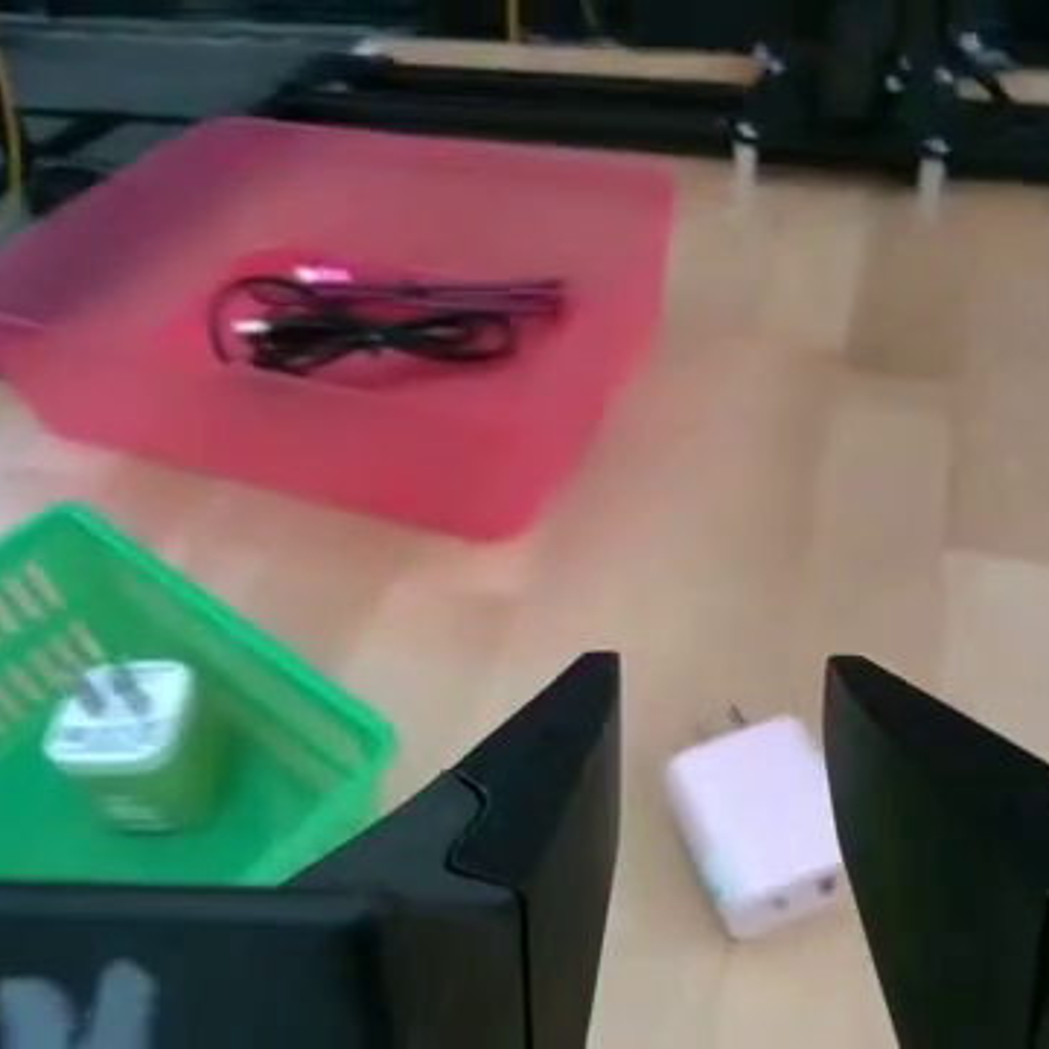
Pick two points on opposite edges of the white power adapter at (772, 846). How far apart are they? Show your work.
Actual span ≈ 4.9 cm
Edges: (728, 736), (801, 917)
Span in pixels = √((801 − 728)² + (917 − 736)²) = 195 px
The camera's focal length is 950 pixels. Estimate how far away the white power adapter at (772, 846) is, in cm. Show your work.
Distance from the camera = focal length × actual span / span in pixels = 950 × 4.9 / 195 = 23.9 cm
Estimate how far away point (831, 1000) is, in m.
0.230
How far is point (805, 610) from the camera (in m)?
0.320
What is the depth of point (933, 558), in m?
0.334
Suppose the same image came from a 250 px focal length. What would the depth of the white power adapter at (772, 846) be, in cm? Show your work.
Distance from the camera = focal length × actual span / span in pixels = 250 × 4.9 / 195 = 6.3 cm
